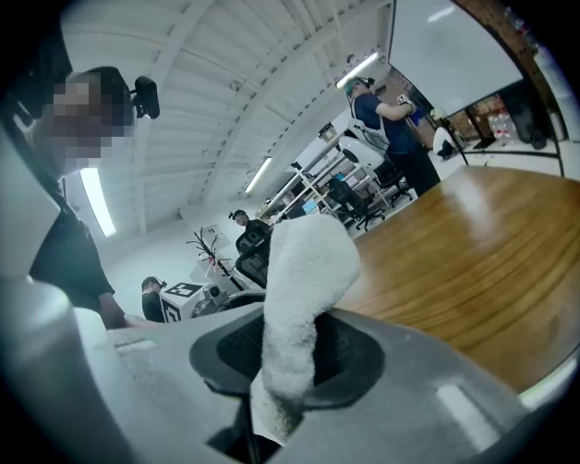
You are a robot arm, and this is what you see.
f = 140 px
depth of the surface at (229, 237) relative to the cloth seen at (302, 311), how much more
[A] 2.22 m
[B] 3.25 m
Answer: B
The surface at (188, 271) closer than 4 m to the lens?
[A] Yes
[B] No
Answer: A
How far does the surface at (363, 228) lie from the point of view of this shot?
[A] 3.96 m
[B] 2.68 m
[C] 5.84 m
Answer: B
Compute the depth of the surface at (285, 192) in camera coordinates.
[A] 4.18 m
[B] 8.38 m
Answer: A
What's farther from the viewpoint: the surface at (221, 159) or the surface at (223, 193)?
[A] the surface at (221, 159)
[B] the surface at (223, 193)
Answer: B
